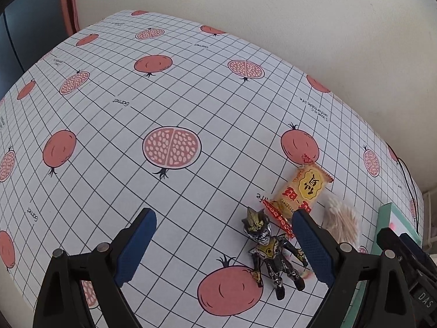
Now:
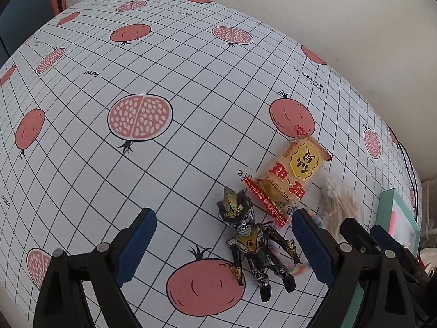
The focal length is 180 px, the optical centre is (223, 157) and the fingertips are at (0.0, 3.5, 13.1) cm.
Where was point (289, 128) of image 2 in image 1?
[297, 157]
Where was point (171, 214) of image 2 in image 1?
[203, 229]
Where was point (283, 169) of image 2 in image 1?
[293, 192]
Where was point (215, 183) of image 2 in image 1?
[238, 205]
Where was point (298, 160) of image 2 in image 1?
[305, 184]
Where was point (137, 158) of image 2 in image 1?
[172, 183]
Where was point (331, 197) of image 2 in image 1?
[333, 213]
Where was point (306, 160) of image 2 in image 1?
[312, 184]
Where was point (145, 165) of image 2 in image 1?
[180, 189]
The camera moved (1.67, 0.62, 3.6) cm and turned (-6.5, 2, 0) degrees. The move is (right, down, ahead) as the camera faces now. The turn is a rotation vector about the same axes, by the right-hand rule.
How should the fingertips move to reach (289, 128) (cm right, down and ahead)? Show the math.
In image 1: (297, 157)
Lens distortion: small
Corrected for the turn = (297, 157) rotated by (6.5, -2, 0) degrees = (290, 137)
Shift in y = 137 - 128 = 9 px, too small to triangulate
Depth: about 19.9 cm
Right of the camera: about 7.8 cm
Down from the camera: about -3.4 cm
Offset = (right, down, depth) - fingertips = (7.8, -3.4, 19.9) - (0.0, 3.5, 13.1) = (7.8, -6.9, 6.8) cm
Between the fingers? no
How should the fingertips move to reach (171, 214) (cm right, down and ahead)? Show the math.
In image 1: (203, 229)
Lens distortion: too large to triangulate
Depth: about 13.6 cm
Right of the camera: about -4.2 cm
Down from the camera: about 4.5 cm
Offset = (right, down, depth) - fingertips = (-4.2, 4.5, 13.6) - (0.0, 3.5, 13.1) = (-4.2, 1.0, 0.5) cm
Between the fingers? maybe
